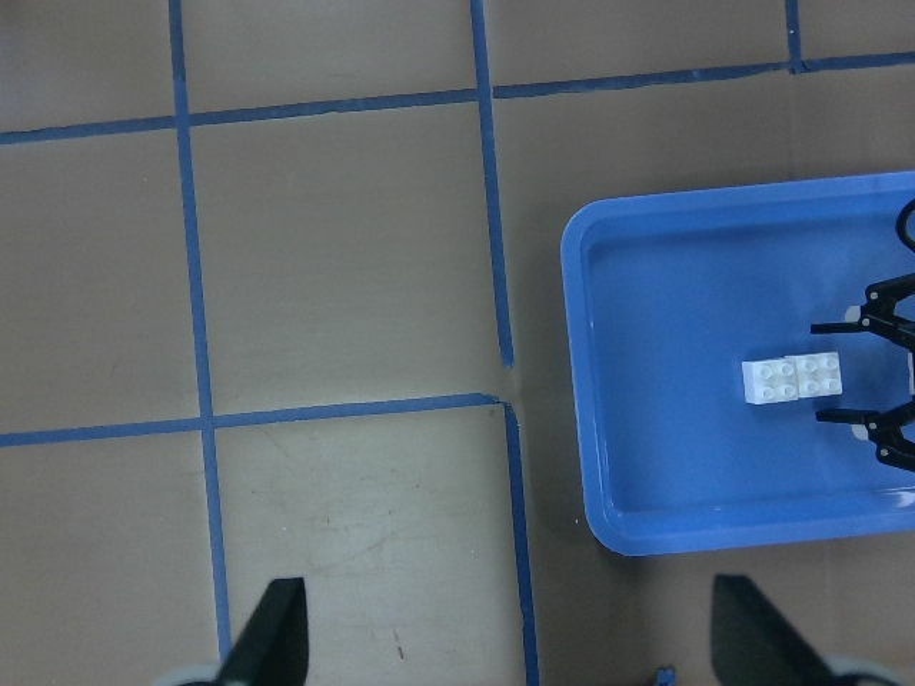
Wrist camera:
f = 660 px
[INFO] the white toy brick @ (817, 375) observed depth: 0.499 meters
